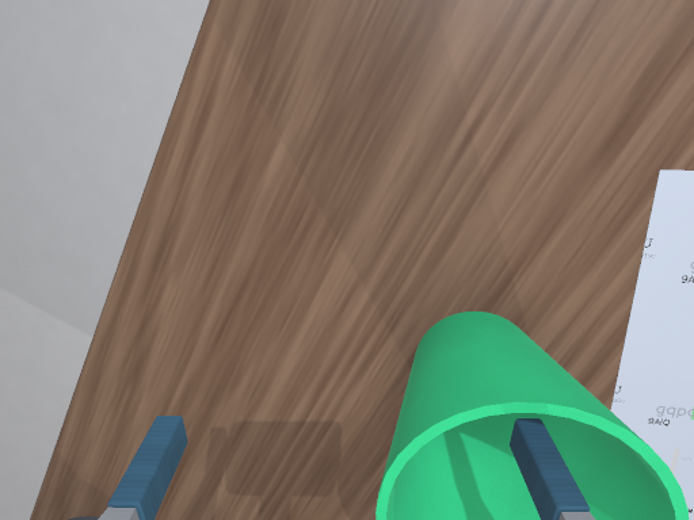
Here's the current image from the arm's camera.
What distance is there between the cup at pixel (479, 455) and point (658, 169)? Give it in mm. about 139 mm
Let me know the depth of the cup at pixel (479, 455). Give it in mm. about 178 mm
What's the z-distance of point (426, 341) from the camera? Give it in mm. about 181 mm
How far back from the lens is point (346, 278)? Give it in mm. about 195 mm
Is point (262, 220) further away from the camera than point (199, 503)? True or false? false
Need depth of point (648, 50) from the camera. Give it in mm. about 154 mm
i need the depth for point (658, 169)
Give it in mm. about 164 mm
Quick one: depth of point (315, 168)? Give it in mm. about 184 mm
